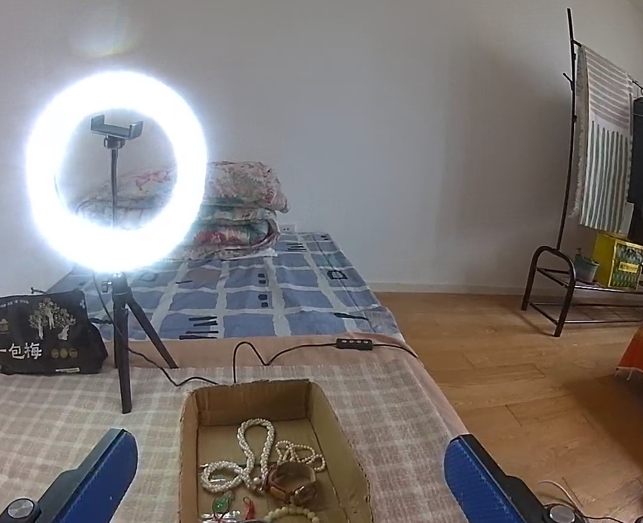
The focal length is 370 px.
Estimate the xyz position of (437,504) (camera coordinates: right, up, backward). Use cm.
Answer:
(13.8, -26.3, -33.6)

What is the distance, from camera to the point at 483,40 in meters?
1.594

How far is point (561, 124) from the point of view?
1778 mm

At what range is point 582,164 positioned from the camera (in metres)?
1.468

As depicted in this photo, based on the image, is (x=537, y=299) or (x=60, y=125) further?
(x=537, y=299)

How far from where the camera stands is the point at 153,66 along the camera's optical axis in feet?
4.663

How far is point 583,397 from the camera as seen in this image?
1.065m

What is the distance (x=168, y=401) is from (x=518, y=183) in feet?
6.609

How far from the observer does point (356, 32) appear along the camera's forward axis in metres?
1.522

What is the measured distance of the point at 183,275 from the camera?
3.553 ft

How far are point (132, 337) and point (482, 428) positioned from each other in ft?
3.124

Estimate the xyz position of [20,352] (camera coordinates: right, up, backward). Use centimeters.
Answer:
(-53.1, -13.8, -48.5)

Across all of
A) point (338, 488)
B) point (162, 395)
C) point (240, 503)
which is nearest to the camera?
point (240, 503)

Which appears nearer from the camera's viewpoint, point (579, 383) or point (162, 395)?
point (162, 395)

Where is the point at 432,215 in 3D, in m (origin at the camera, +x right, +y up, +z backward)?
(0.565, 0.245, -1.843)

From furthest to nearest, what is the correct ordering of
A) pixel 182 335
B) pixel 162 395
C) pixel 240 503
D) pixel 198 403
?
pixel 182 335 > pixel 162 395 > pixel 198 403 > pixel 240 503

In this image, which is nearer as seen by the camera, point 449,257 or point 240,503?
point 240,503

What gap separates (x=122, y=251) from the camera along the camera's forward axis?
45.4cm

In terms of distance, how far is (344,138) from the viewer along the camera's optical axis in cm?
166.9

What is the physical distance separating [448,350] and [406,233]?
2.258 feet

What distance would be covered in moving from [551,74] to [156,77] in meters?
2.105

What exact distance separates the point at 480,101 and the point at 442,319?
3.734 feet

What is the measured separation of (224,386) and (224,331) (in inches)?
12.49
